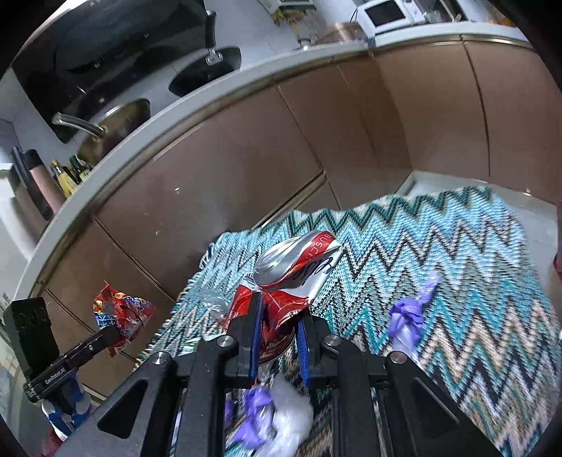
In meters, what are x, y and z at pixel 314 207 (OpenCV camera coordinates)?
(0.114, -0.116, 0.654)

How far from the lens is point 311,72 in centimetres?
51.2

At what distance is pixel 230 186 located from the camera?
1.666 ft

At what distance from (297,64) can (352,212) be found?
19.92 inches

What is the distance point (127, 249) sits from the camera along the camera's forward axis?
0.415m

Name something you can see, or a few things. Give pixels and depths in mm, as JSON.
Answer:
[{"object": "white wad", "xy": [291, 397], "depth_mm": 159}, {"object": "blanket", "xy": [456, 263], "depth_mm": 182}, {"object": "purple glove", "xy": [407, 316], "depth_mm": 158}]

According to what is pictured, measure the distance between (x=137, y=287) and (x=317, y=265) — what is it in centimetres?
51.0

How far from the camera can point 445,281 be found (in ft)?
0.584

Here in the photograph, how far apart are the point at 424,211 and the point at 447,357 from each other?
207 mm

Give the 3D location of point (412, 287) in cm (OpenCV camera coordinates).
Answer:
(14.7, 4.6, 20.0)

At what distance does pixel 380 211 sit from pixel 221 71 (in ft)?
2.366

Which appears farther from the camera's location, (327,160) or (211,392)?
(327,160)

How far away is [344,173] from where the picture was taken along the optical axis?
0.690m

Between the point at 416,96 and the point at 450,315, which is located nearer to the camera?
the point at 450,315

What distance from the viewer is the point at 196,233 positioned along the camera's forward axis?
49.7 centimetres

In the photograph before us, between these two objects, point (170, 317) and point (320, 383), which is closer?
point (320, 383)

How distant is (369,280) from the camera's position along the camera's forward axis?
23.9cm

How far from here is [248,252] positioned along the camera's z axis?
0.414m
